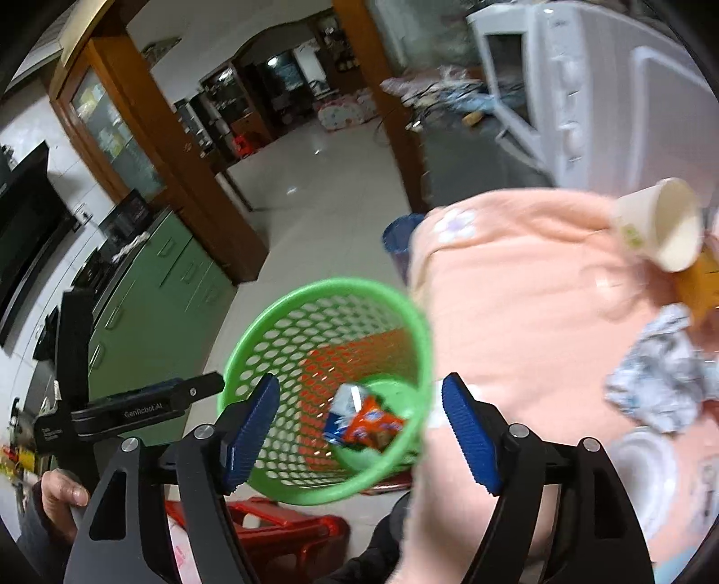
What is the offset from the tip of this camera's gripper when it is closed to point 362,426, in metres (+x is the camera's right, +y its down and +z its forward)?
(0.005, 0.150, 0.275)

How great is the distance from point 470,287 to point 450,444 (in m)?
0.136

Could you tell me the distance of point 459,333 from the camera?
213 mm

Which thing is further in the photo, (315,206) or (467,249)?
(315,206)

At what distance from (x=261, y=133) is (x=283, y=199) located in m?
2.826

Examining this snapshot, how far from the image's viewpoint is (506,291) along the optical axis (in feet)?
0.709

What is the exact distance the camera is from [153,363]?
108.0 cm

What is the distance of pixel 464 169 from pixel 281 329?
370mm

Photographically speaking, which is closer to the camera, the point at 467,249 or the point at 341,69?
the point at 467,249

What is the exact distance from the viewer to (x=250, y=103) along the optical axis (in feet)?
11.714

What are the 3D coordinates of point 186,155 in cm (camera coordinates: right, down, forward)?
(-94.4, -82.9, 112.5)

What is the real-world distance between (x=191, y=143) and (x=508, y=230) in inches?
64.71

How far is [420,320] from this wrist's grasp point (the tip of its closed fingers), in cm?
14.8

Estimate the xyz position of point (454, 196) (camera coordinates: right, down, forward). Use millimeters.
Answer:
(128, -148, 334)

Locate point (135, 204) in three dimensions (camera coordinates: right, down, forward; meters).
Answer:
(-1.160, -0.531, 1.011)

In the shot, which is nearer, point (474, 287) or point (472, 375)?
point (472, 375)

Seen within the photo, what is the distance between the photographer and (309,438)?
16.60 inches

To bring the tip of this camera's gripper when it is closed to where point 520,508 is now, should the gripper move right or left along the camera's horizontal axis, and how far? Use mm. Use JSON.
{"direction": "right", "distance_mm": 37}

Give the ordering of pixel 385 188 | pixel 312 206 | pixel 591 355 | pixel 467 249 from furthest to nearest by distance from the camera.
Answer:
pixel 312 206 → pixel 385 188 → pixel 467 249 → pixel 591 355

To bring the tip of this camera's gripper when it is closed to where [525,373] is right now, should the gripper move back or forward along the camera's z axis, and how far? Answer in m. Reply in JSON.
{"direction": "forward", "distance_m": 0.041}

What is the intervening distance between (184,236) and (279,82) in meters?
4.599

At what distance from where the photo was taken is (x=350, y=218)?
5.782 feet

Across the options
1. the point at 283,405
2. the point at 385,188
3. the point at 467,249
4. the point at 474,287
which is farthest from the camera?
the point at 385,188

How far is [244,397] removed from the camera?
336 millimetres

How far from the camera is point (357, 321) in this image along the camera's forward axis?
0.387 meters

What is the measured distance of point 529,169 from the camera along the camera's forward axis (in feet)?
1.051
